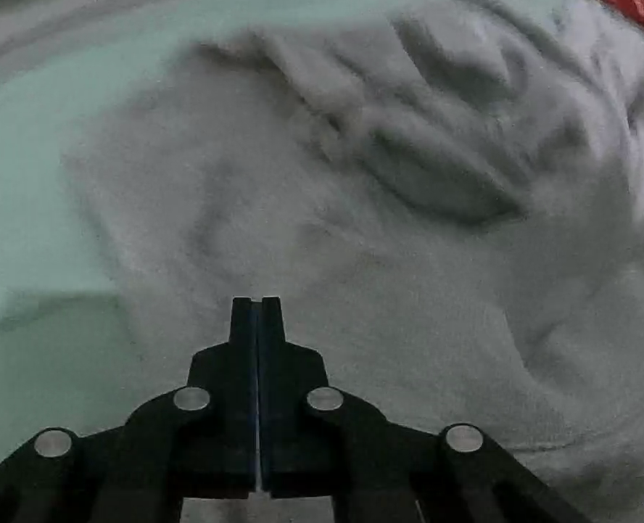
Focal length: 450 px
> camera to the surface at (x=510, y=209) distance pls
Measure in meters. Round it. Answer in JSON.
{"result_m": 0.25}
> the depth at the surface at (x=602, y=302), in meters? Round it. Answer in JSON.
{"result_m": 0.21}
> Calculate the distance from the surface at (x=510, y=209) to the surface at (x=452, y=445). Measure in meters. Round it. Answer in JSON.
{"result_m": 0.21}
> Tell me the distance between the camera and the surface at (x=377, y=211). Measure in meters. Round it. Answer in JSON.
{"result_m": 0.24}
